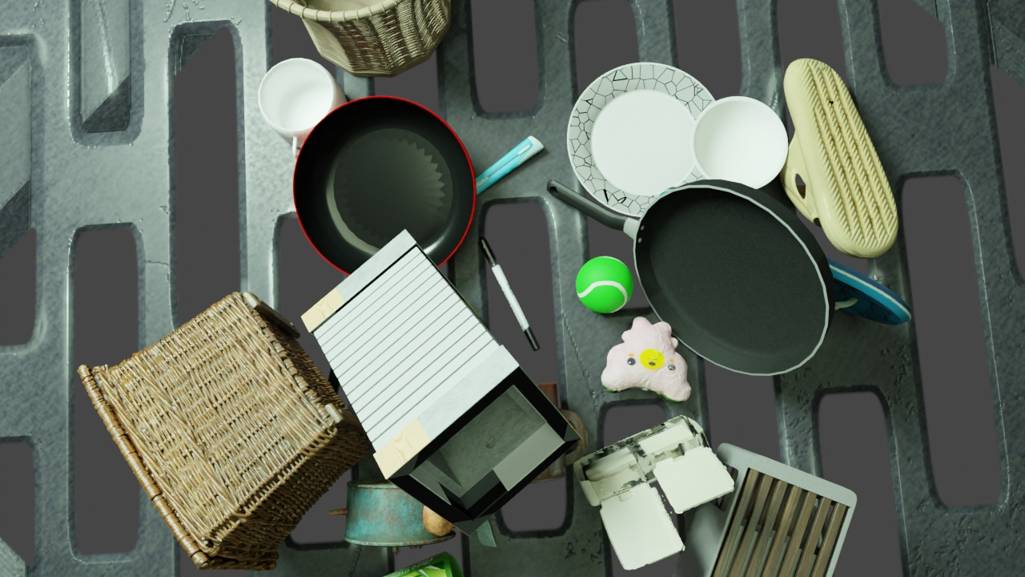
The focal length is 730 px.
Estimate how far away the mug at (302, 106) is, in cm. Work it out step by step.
Edge pixels: (325, 68), (270, 126)
Real size ≈ 9.5 cm
Size in pixels = √((325 − 270)² + (126 − 68)²) = 80 px
Depth = focal length × real size ÷ size in pixels = 730 × 9.5 ÷ 80 = 86.7 cm
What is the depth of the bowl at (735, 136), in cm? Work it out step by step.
Edge pixels: (692, 143), (788, 143)
Real size ≈ 11.1 cm
Size in pixels = 788 − 692 = 96 px
Depth = focal length × real size ÷ size in pixels = 730 × 11.1 ÷ 96 = 84.4 cm
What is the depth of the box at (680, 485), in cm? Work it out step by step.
Edge pixels: (604, 527), (725, 466)
Real size ≈ 14.2 cm
Size in pixels = √((725 − 604)² + (527 − 466)²) = 136 px
Depth = focal length × real size ÷ size in pixels = 730 × 14.2 ÷ 136 = 76.2 cm
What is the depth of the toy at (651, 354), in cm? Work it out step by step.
Edge pixels: (602, 372), (687, 371)
Real size ≈ 9.8 cm
Size in pixels = √((687 − 602)² + (372 − 371)²) = 85 px
Depth = focal length × real size ÷ size in pixels = 730 × 9.8 ÷ 85 = 84.2 cm
